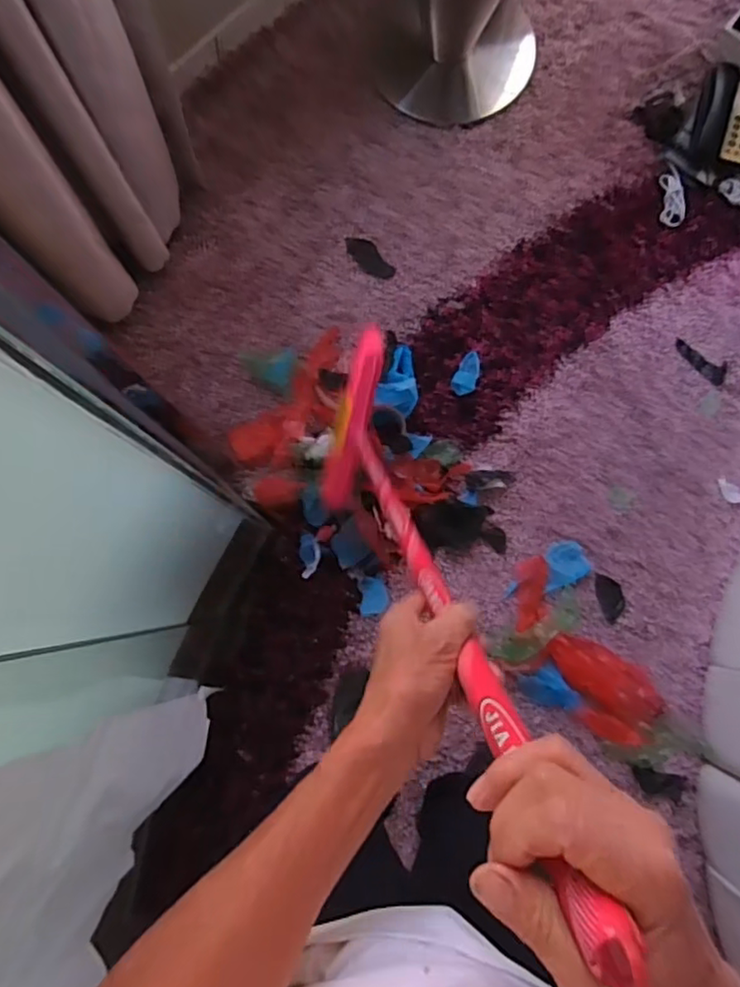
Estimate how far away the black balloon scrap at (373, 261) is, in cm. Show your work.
Endpoints: (350, 236), (387, 280)
True size ≈ 12.1 cm
Apparent size = √((387 − 350)² + (280 − 236)²) = 57 px
Focal length ≈ 610 px
Distance = focal length × true size / apparent size = 610 × 12.1 / 57 = 129.5 cm
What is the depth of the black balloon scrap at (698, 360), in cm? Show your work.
Endpoints: (674, 345), (727, 373)
True size ≈ 12.6 cm
Apparent size = √((727 − 674)² + (373 − 345)²) = 60 px
Distance = focal length × true size / apparent size = 610 × 12.6 / 60 = 128.1 cm
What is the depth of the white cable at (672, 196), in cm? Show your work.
Endpoints: (671, 164), (673, 228)
True size ≈ 14.0 cm
Apparent size = √((673 − 671)² + (228 − 164)²) = 64 px
Distance = focal length × true size / apparent size = 610 × 14.0 / 64 = 133.4 cm
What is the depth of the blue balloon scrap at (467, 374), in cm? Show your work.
Endpoints: (478, 354), (457, 396)
True size ≈ 9.9 cm
Apparent size = √((478 − 457)² + (396 − 354)²) = 47 px
Distance = focal length × true size / apparent size = 610 × 9.9 / 47 = 128.5 cm
